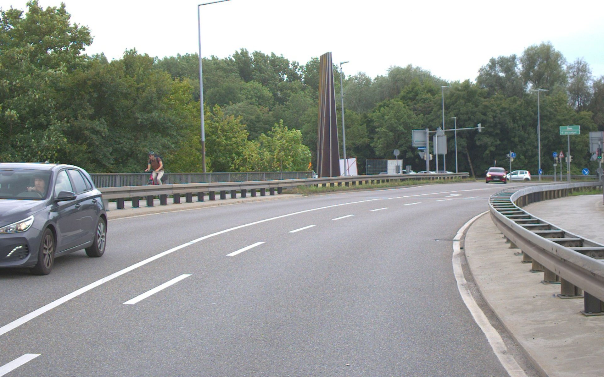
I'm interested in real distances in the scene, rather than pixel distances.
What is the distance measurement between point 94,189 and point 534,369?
948 cm

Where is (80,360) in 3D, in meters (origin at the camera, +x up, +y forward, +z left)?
(-1.31, 8.07, 1.65)

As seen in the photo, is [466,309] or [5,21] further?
[5,21]

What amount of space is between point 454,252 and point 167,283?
6.62m

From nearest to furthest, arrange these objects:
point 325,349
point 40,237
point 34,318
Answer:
1. point 325,349
2. point 34,318
3. point 40,237

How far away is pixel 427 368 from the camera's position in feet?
26.5

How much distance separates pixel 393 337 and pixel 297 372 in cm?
188

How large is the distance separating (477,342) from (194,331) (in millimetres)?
2497

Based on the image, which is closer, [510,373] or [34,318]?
[510,373]

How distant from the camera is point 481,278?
1413 cm

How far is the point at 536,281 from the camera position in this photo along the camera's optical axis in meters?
13.0

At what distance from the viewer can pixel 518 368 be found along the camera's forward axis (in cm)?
812

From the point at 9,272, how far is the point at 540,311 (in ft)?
22.9

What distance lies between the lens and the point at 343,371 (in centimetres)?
788

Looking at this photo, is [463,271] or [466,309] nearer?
[466,309]

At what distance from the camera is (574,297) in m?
11.2

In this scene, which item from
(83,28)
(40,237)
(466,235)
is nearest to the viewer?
(40,237)

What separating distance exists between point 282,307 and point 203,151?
1601 inches

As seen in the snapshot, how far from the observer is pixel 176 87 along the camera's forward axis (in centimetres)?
4820

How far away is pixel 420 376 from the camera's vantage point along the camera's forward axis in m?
7.84

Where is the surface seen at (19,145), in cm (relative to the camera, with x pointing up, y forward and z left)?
(156, 4390, 1143)

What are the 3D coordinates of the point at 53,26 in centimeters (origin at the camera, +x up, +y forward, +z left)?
(712, 4889, 1116)

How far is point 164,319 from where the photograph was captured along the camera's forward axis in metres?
10.2
